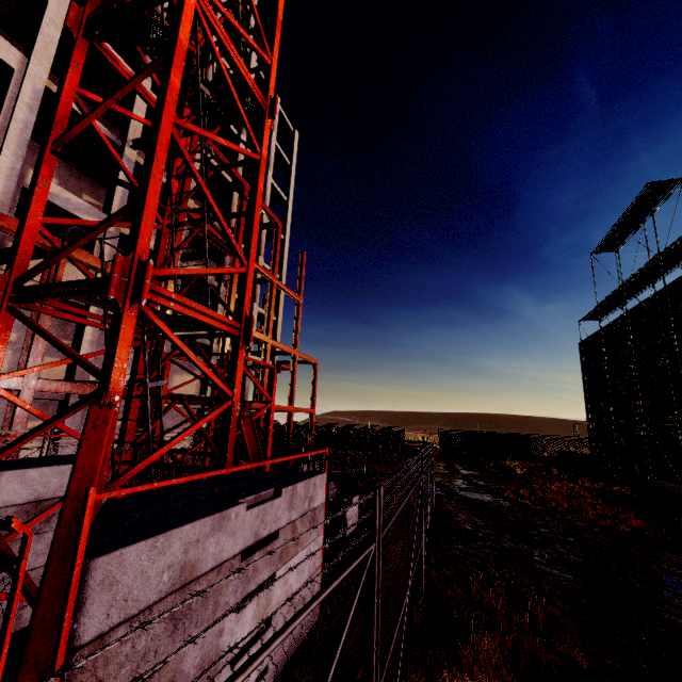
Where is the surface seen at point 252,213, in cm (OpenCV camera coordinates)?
(-178, -254, 681)

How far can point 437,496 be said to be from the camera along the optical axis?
1570 cm

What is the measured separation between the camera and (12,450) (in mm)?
4211

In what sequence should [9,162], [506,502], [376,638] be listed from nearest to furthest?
1. [376,638]
2. [9,162]
3. [506,502]

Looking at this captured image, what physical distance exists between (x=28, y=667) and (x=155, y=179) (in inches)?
195

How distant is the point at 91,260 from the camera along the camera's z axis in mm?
10727

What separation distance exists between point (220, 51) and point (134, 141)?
439 inches

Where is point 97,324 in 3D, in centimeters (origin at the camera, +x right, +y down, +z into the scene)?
(-437, -30, 612)

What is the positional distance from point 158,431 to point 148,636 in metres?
8.06

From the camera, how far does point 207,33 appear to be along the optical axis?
5.64 metres

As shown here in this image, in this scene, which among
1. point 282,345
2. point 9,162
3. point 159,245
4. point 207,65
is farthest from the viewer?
point 282,345

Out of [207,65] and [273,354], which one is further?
[273,354]

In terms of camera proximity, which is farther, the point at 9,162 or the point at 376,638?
the point at 9,162

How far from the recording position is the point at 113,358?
3.91 m

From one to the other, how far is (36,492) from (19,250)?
3.73 metres

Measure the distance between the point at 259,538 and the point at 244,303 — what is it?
3.92 meters

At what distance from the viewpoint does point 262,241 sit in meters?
28.0

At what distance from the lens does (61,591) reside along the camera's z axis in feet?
9.17

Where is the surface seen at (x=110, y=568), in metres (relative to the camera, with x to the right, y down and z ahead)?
(-1.59, 1.57, 2.35)

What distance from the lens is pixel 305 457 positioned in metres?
18.3

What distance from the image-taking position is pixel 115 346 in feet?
12.9

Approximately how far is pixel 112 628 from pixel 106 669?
244mm

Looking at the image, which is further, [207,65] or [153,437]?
[153,437]
